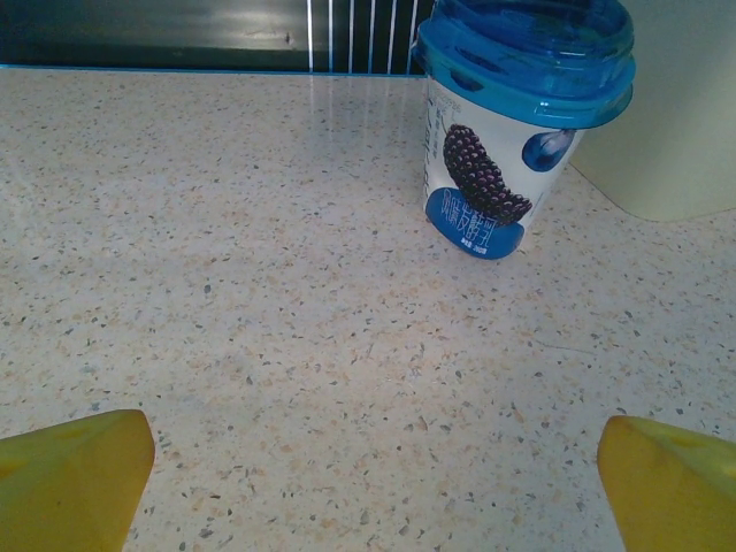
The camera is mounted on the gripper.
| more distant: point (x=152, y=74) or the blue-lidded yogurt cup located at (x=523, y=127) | point (x=152, y=74) |
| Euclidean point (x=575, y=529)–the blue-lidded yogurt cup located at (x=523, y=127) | 0.151m |
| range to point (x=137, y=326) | 0.205m |
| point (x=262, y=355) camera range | 0.198m |
